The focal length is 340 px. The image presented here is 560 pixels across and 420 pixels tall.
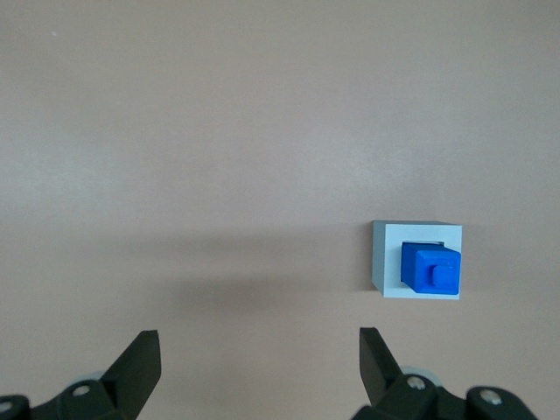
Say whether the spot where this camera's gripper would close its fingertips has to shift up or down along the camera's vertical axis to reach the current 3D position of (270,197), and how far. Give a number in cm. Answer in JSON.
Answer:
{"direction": "up", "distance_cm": 7.3}

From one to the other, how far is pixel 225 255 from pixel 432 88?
38.1cm

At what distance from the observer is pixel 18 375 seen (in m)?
0.54

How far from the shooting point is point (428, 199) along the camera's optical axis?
1.568ft

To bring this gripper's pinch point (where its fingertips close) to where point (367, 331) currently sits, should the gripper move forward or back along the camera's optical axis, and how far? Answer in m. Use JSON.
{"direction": "back", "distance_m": 0.022}

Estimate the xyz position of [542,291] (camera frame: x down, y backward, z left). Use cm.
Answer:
(11.5, -47.3, -36.7)

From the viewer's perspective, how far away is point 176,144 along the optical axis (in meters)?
0.50

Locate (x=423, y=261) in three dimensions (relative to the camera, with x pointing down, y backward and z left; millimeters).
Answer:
(53, -354, -147)

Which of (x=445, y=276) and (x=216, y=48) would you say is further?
(x=216, y=48)

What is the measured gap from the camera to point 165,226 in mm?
506

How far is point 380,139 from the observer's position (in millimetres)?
478

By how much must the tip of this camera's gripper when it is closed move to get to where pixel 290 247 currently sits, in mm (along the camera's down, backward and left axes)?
(0, -340, -20)

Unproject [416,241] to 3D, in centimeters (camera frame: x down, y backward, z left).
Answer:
(3.7, -41.0, -16.1)

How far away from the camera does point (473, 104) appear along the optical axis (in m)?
0.47

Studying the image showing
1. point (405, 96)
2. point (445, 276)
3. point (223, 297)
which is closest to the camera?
point (445, 276)

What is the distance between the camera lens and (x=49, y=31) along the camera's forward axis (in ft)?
1.65

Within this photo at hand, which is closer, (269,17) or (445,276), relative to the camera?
(445,276)

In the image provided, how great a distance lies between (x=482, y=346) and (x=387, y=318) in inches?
5.61

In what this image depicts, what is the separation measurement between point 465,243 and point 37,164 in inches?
25.68

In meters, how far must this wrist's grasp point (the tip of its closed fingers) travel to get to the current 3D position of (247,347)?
0.39

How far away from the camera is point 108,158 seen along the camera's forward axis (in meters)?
0.51

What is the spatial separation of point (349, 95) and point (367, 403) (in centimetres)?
45.2

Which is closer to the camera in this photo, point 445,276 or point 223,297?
point 445,276

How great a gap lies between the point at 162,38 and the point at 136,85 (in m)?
0.08

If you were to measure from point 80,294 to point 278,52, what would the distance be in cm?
47.6

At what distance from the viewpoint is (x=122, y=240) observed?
1.681ft

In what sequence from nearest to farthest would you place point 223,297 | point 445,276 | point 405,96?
point 445,276, point 405,96, point 223,297
